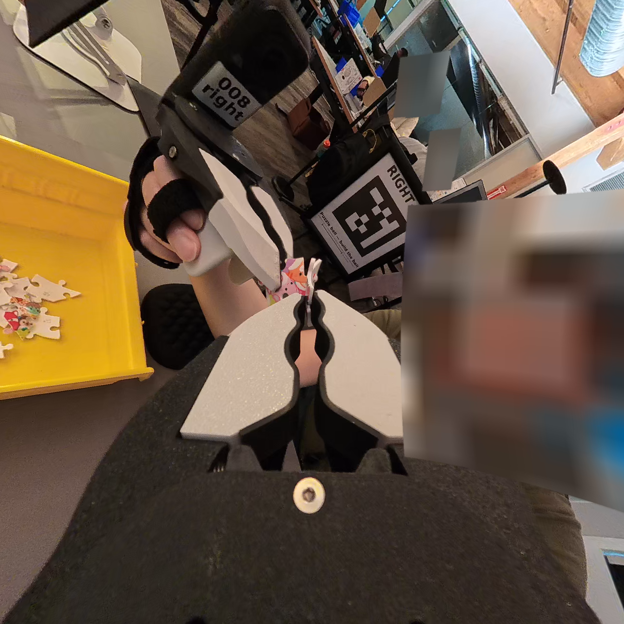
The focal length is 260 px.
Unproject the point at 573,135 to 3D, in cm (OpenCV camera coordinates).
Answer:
(412.2, -279.3, 413.2)

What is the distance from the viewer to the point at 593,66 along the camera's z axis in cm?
267.8

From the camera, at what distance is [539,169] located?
3357 millimetres

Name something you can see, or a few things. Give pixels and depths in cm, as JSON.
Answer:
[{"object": "yellow bin", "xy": [101, 250], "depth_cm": 33.3}]

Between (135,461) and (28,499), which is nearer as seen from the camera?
(135,461)

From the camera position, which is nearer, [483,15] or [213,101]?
[213,101]

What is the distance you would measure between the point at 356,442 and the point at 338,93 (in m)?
2.912

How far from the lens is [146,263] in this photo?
37.7 centimetres

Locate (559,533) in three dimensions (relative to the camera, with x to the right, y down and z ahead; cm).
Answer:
(28.5, 25.6, 30.2)

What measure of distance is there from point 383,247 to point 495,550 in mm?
717

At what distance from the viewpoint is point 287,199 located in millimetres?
1993

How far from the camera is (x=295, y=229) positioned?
2147mm

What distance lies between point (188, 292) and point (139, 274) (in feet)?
0.215

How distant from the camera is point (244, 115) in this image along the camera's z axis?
202mm

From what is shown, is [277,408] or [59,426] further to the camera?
[59,426]

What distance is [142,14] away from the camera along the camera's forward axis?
643 millimetres

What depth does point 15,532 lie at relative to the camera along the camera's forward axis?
0.684 ft

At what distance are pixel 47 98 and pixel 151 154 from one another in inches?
16.55
